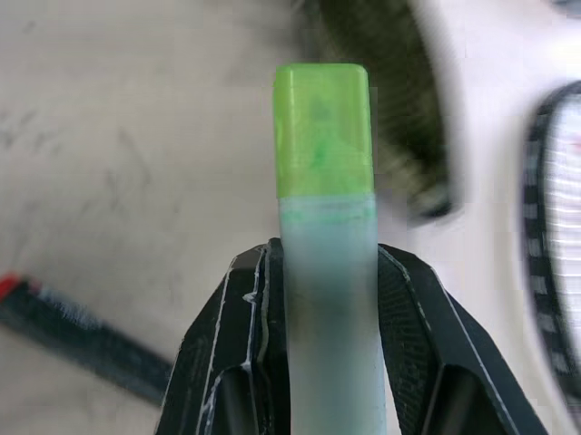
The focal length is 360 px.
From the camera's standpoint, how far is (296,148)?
86mm

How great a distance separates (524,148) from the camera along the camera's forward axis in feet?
0.913

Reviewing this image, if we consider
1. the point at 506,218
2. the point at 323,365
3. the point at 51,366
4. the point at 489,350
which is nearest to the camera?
the point at 489,350

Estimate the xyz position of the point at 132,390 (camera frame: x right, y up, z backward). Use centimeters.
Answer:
(-6.1, -7.0, -14.3)

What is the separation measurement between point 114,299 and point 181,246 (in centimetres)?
3.5

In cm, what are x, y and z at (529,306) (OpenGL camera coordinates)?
(17.8, -6.5, -25.8)

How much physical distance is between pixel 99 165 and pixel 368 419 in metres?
0.145

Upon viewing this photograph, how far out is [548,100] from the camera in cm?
30.0

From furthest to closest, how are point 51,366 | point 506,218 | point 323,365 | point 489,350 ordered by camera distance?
point 506,218, point 51,366, point 323,365, point 489,350

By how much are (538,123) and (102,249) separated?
318 mm

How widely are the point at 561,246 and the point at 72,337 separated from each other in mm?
301

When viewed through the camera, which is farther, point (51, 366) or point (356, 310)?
point (51, 366)

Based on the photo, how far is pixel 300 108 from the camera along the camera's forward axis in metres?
0.086

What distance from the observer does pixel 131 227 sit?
15.8cm

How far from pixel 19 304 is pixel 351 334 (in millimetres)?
121

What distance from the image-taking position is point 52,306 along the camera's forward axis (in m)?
0.135

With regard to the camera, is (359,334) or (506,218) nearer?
(359,334)

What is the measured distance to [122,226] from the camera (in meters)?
0.157

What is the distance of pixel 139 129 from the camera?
0.167m

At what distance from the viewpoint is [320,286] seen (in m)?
0.085

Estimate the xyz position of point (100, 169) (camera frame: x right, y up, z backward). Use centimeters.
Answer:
(-8.2, 2.1, -15.8)

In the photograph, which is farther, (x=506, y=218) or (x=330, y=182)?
(x=506, y=218)

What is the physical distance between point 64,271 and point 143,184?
4.9cm
